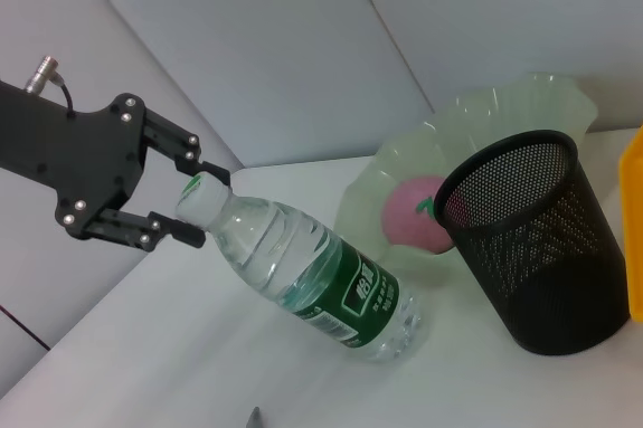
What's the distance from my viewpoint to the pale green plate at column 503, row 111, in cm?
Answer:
Relative to the camera, the pale green plate at column 503, row 111 sits at a depth of 56.9cm.
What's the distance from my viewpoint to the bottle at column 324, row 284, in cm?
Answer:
Relative to the camera, the bottle at column 324, row 284 sits at a depth of 41.9cm.
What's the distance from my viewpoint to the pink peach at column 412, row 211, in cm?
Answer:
Relative to the camera, the pink peach at column 412, row 211 sits at a depth of 50.9cm.
